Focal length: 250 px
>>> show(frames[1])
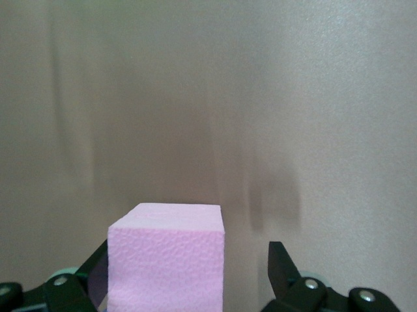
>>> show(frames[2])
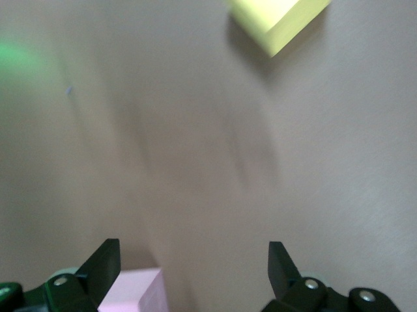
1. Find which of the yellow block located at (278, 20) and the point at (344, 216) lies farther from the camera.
the point at (344, 216)
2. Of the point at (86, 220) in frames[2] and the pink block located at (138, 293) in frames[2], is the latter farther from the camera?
no
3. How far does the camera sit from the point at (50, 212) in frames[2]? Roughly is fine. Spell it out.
thirty-two centimetres
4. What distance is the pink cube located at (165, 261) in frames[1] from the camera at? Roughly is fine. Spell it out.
twelve centimetres
